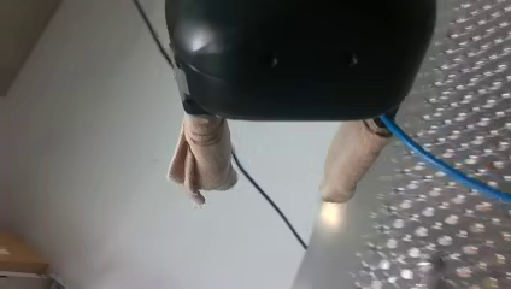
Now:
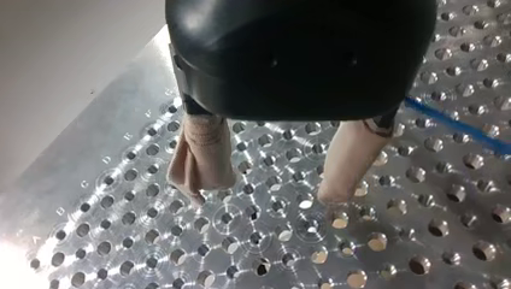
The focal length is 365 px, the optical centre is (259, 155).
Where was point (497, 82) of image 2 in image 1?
out of view
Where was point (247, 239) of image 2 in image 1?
out of view
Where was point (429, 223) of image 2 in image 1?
out of view
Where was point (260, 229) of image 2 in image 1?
out of view
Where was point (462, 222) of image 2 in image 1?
out of view
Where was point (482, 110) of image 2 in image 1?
out of view
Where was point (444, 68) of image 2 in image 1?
out of view
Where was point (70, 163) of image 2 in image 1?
out of view
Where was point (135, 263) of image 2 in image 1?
out of view
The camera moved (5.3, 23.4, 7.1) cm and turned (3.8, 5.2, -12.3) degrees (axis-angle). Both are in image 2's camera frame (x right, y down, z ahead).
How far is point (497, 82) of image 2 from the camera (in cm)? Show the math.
In image 1: out of view, so can't triangulate
Estimated depth ≈ 20.0 cm
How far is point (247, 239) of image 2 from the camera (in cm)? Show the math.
In image 1: out of view, so can't triangulate
Estimated depth ≈ 18.8 cm
